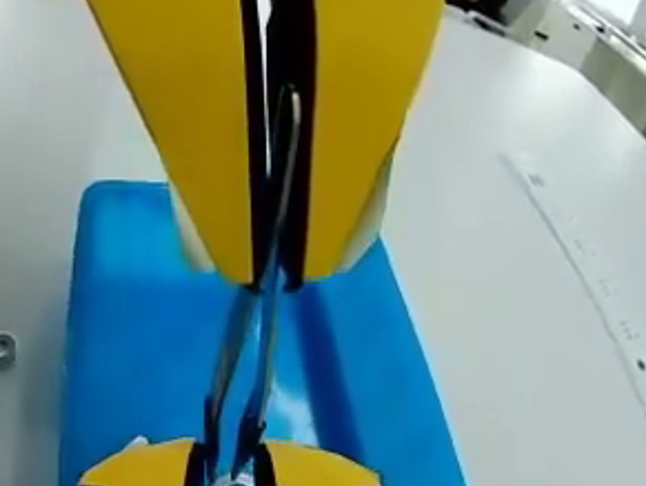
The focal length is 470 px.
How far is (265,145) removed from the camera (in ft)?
0.205

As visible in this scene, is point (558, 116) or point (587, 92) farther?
point (587, 92)

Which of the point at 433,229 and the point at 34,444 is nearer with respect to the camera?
the point at 34,444

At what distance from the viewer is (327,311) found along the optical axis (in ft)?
0.722

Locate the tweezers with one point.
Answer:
(263,353)

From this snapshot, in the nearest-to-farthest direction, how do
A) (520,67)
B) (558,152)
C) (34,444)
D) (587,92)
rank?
(34,444) → (558,152) → (520,67) → (587,92)

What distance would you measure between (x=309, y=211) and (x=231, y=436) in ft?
0.440

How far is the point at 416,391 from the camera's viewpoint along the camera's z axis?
0.159 metres

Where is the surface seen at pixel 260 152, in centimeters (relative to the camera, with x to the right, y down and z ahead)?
(-0.8, -1.2, 6.2)

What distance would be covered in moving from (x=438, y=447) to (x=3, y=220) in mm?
221

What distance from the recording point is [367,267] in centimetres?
19.8

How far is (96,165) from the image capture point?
24.4 cm

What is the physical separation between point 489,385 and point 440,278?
7.2cm

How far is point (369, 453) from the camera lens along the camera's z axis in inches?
6.91

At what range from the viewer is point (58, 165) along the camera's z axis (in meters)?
0.234

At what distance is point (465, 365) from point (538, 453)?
6.7 centimetres

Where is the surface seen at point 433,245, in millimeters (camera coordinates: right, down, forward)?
(72, 2, 297)

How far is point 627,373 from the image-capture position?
284 millimetres
